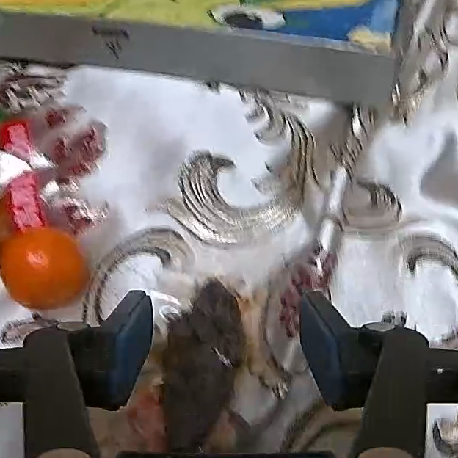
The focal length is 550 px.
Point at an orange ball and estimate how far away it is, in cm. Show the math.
Position in the image: (42, 263)
Endpoints: (26, 231), (59, 307)
Apparent size = sqrt((59 - 26)^2 + (307 - 231)^2) = 83 px
Real size ≈ 3.2 cm
Depth = focal length * real size / apparent size = 550 * 3.2 / 83 = 21.2 cm
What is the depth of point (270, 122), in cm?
28.5
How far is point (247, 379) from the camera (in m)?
0.17
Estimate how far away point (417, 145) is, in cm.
30.1
